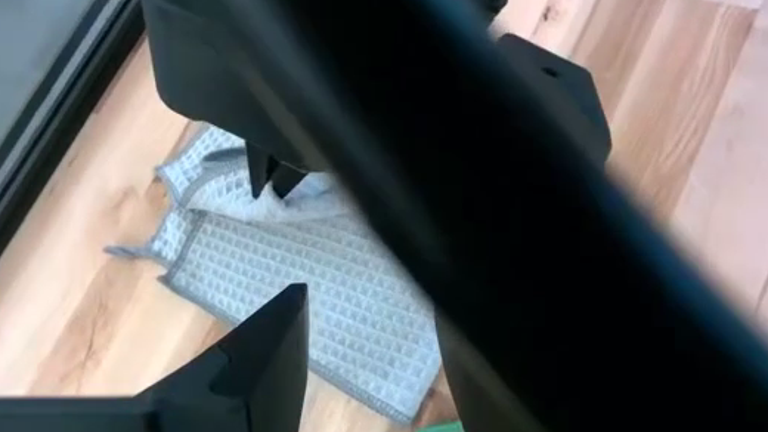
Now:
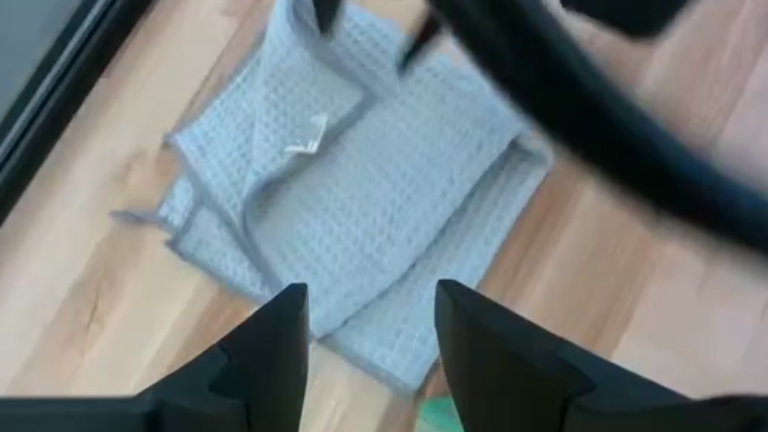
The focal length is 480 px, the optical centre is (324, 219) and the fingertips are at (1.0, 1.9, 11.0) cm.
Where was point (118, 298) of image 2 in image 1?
[114, 334]
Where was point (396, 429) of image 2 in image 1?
out of view
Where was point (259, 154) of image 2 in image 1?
[247, 186]
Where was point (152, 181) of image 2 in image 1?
[145, 215]
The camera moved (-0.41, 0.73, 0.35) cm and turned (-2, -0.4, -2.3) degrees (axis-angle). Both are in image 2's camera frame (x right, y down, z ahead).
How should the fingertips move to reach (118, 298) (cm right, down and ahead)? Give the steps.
Match in image 1: (114, 334)
Lens distortion: small
Corrected for the turn = (114, 334) rotated by (2, 0.4, 2.3) degrees = (115, 308)
Parallax in y = 308 − 298 = 10 px
Pixels from centre = 308 − 219 = 89 px
Depth = (focal length × move down − pixels from centre × move ahead) ÷ parallax = (480 × 0.73 − 89 × 0.35) ÷ 10 = (350.4 − 31.15) ÷ 10 = 319.25 ÷ 10 = 31.9 cm
Right of the camera = (x − centre x) × depth ÷ focal length = (118 − 324) × 31.9 ÷ 480 = -13.7 cm
Down from the camera = (y − centre y) × depth ÷ focal length = (298 − 219) × 31.9 ÷ 480 = 5.3 cm
Offset = (right, down, depth) − fingertips = (-13.7, 5.3, 31.9) − (1.0, 1.9, 11.0) = (-14.7, 3.4, 20.9) cm
Would the fingertips close on that exact spot? no
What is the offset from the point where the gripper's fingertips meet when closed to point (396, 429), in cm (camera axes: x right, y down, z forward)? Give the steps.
Match in image 1: out of view, so can't triangulate
Depth by eye ≈ 24.5 cm
Right of the camera = (x − centre x) × depth ÷ focal length = (396 − 324) × 24.5 ÷ 480 = 3.7 cm
Down from the camera = (y − centre y) × depth ÷ focal length = (429 − 219) × 24.5 ÷ 480 = 10.7 cm
Offset = (right, down, depth) − fingertips = (3.7, 10.7, 24.5) − (1.0, 1.9, 11.0) = (2.7, 8.8, 13.5) cm
Would the fingertips close on that exact spot? no
